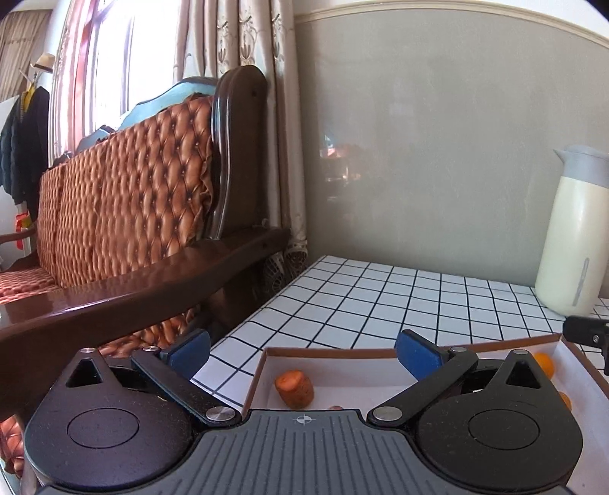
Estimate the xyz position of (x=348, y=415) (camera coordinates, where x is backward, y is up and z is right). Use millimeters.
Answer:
(-61, -36, 10)

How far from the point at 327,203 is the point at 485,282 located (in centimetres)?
36.6

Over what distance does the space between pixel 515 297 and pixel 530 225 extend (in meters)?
0.15

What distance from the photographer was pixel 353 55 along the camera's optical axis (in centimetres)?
46.6

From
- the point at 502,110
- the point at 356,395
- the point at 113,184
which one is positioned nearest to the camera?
the point at 356,395

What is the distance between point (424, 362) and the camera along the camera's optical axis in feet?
0.35

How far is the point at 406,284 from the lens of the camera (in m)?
0.47

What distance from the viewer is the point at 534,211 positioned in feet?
1.34

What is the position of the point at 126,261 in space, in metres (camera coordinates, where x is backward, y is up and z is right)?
(-0.576, 0.005, -0.418)

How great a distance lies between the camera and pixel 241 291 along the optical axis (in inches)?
20.03

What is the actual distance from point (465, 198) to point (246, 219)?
16.76 inches

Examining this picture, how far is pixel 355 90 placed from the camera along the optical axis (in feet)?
1.63

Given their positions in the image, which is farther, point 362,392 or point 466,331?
point 466,331

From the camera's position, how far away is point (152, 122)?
0.53 meters

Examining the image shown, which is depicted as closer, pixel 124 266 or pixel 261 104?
pixel 261 104

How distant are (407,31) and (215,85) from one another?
417 millimetres

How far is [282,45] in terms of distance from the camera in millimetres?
464

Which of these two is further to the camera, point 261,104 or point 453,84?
point 261,104

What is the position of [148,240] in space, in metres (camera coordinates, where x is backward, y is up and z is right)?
(-0.534, 0.049, -0.327)

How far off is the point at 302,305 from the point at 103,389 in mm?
357

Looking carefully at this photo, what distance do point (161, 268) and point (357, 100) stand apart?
0.48 meters

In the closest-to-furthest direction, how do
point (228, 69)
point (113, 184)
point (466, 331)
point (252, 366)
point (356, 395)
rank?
point (356, 395) < point (252, 366) < point (466, 331) < point (228, 69) < point (113, 184)

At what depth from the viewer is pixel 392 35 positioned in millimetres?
415
